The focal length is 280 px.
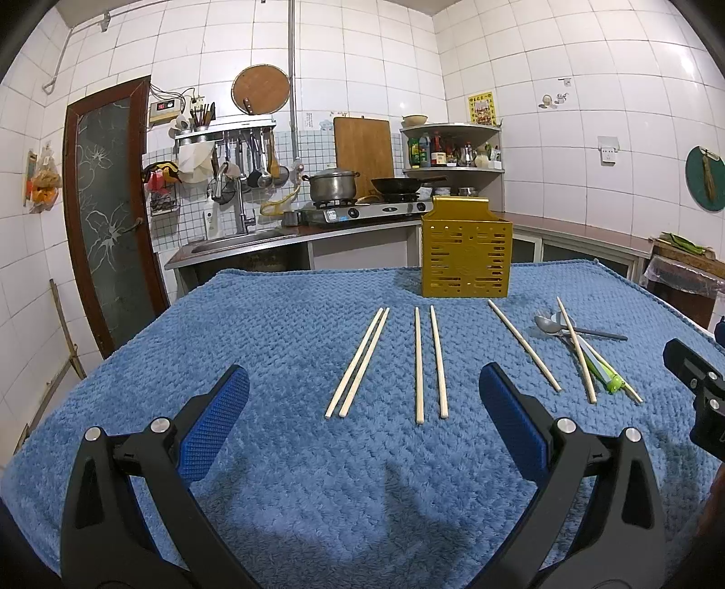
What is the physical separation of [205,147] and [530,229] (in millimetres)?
1687

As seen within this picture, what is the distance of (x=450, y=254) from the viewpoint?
43.0cm

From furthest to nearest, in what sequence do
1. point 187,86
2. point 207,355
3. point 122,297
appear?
point 122,297, point 187,86, point 207,355

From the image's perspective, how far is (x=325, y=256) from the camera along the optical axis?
126.4cm

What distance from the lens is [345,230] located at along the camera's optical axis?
1.21 meters

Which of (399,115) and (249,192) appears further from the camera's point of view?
(399,115)

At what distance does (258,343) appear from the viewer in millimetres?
344

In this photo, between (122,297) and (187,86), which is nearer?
(187,86)

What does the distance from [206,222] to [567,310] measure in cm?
160.9

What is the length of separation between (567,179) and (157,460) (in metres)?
1.98

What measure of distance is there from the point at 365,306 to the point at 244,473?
1.023 feet

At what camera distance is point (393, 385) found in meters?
0.26

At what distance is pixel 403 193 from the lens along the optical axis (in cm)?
155.2

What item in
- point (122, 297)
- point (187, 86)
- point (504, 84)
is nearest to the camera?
point (187, 86)

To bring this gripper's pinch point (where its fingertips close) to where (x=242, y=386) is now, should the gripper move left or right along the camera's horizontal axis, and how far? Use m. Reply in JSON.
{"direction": "left", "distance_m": 0.048}

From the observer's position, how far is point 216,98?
3.939 feet

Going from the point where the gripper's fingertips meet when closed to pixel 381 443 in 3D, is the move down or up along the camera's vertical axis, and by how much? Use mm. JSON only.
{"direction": "down", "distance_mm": 86}

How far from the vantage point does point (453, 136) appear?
5.864ft

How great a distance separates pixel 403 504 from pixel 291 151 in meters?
1.75

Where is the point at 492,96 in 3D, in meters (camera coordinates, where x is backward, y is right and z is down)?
(-1.558, 0.975, -1.435)

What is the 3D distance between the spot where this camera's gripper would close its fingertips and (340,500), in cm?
10.9

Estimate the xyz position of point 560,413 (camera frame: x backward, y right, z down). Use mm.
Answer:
(-189, 181, 113)

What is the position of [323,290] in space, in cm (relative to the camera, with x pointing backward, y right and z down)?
(-51.4, -7.1, 0.3)

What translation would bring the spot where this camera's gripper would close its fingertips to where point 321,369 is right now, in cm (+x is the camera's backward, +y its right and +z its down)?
(-16.2, -4.4, 5.2)

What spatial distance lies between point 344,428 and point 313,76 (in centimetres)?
195.7

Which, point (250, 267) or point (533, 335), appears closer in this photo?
point (533, 335)

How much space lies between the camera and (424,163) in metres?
1.85
